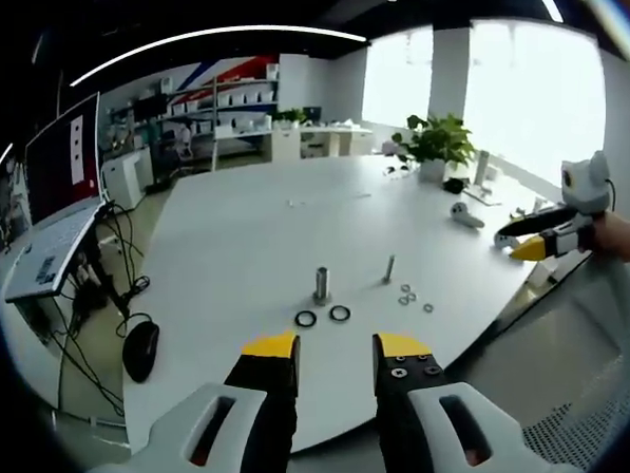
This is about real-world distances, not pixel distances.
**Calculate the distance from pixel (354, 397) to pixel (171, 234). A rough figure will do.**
about 580 mm

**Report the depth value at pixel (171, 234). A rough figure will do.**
about 531 mm

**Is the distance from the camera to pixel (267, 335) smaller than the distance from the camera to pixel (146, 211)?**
yes

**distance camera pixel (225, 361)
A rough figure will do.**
about 260 mm

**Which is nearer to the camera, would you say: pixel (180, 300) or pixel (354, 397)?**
pixel (354, 397)

